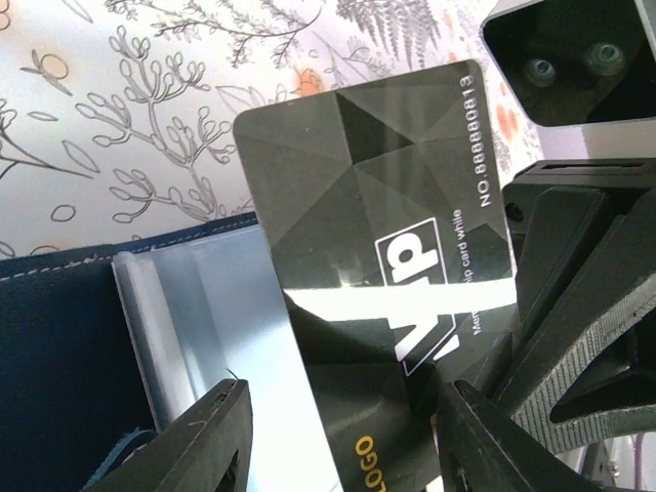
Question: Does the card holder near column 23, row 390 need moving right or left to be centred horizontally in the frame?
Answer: right

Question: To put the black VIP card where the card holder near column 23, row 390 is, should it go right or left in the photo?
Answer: left

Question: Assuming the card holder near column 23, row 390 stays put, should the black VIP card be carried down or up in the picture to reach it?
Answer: down

